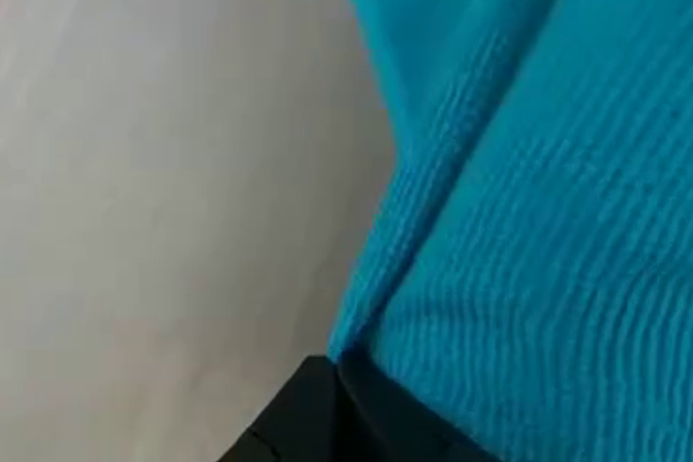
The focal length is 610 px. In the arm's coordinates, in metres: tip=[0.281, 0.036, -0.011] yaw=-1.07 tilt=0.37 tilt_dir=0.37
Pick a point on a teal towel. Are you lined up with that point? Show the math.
Teal towel: at (389, 335)
Going straight down, the gripper lands at: (328, 378)
Gap right in the picture ≈ 0.009 m
Gap up in the picture ≈ 0.009 m
Picture right, in the arm's axes = (cos(yaw), sin(yaw)) = (cos(-1.07), sin(-1.07)) = (0.480, -0.877)
Picture up, in the arm's axes = (-sin(yaw), cos(yaw)) = (0.877, 0.480)
Move = gap right × picture right + gap up × picture up = 0.009 × (0.480, -0.877) + 0.009 × (0.877, 0.480) = (0.012, -0.004) m
Target = tip + move = (0.281, 0.036) + (0.012, -0.004) = (0.293, 0.032) m
Distance to move = √(0.012² + (-0.004)²) = 0.013 m
Lined up (within 0.02 m)? 0.013 < 0.02, so yes
